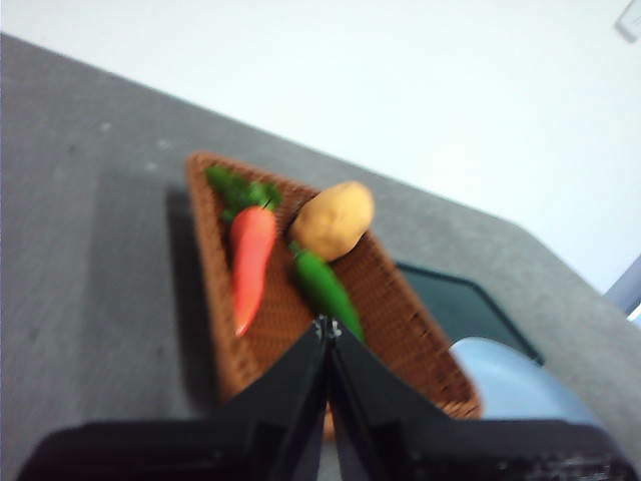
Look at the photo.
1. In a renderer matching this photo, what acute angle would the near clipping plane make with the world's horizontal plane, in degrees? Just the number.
65
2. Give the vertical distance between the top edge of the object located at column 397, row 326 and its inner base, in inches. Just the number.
2.1
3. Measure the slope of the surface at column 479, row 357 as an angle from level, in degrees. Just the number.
47
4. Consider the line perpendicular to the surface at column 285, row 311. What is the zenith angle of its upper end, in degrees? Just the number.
1
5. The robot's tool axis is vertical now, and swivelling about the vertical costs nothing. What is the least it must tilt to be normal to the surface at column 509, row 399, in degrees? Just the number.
3
